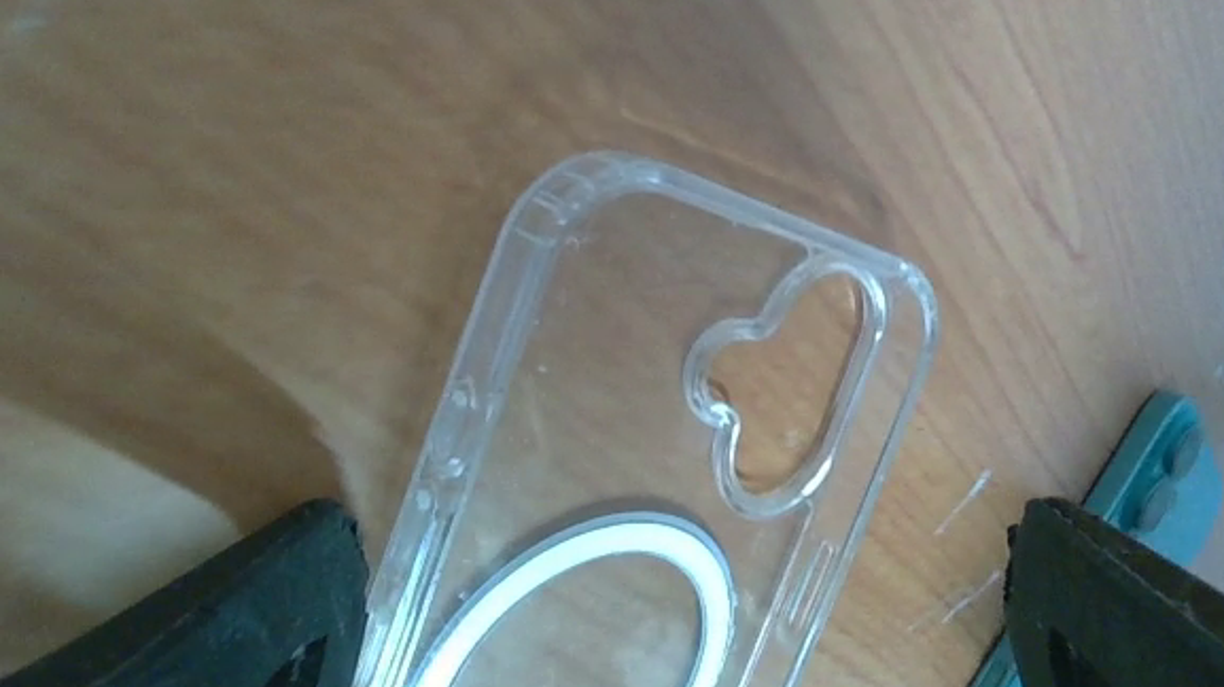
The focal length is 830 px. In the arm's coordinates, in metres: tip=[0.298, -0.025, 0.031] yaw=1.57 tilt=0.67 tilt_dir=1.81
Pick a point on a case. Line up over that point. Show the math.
Case: pixel (582, 414)
Going straight down, the gripper lands at: (576, 462)
Gap right in the image ≈ 0.001 m
Gap up in the image ≈ 0.007 m
Image right, in the arm's axes = (cos(yaw), sin(yaw)) = (cos(1.57), sin(1.57)) = (0.001, 1.000)
Image up, in the arm's axes = (-sin(yaw), cos(yaw)) = (-1.000, 0.001)
Move = gap right × image right + gap up × image up = 0.001 × (0.001, 1.000) + 0.007 × (-1.000, 0.001) = (-0.007, 0.001) m
Goal = tip + move = (0.298, -0.025) + (-0.007, 0.001) = (0.291, -0.024) m
Distance to move = √((-0.007)² + 0.001²) = 0.007 m
Lined up already (within 0.02 m)? 0.007 < 0.02, so yes
